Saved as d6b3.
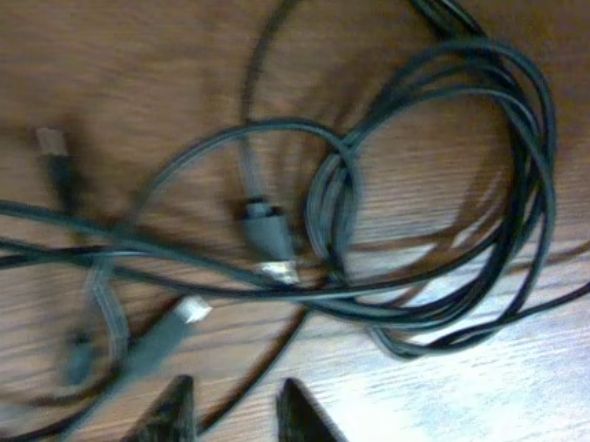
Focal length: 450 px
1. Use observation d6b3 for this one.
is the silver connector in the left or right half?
left
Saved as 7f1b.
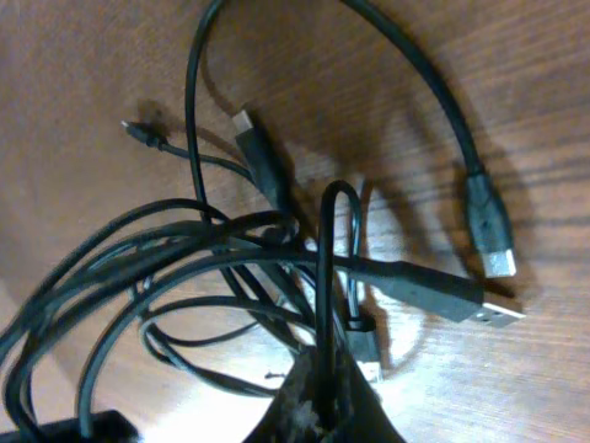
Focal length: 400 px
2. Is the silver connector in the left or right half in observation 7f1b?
right
